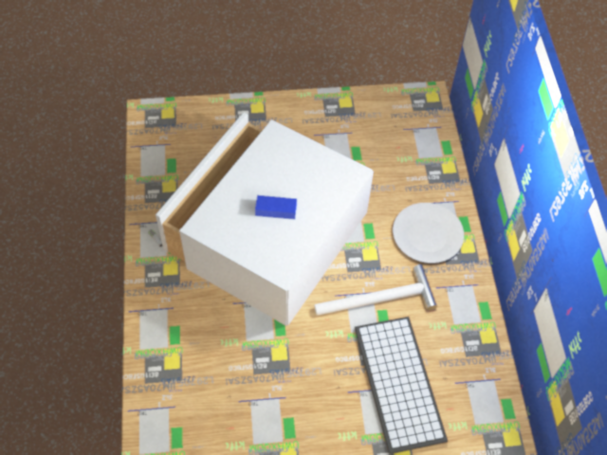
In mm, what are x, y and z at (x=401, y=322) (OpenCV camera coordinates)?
(225, 218, 1960)

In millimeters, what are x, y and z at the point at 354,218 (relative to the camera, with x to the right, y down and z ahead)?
(121, -22, 2049)

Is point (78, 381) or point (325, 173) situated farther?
point (78, 381)

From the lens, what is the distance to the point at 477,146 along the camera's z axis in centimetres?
220.4

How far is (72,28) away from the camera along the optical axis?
3.348m

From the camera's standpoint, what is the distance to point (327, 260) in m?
2.010

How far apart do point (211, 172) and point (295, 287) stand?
37.5 cm

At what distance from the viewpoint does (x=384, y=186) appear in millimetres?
2184

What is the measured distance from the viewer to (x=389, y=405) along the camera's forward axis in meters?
1.857

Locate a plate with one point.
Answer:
(428,232)

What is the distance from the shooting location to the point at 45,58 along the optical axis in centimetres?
326.2

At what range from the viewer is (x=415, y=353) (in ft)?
6.302

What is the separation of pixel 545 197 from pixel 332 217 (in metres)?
0.468

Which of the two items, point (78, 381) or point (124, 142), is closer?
point (78, 381)

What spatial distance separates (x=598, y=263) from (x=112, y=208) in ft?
6.008

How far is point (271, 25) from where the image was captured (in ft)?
11.096

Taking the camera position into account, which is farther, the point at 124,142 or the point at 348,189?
the point at 124,142

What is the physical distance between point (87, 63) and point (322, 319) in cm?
175.0

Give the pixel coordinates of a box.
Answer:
(276,207)
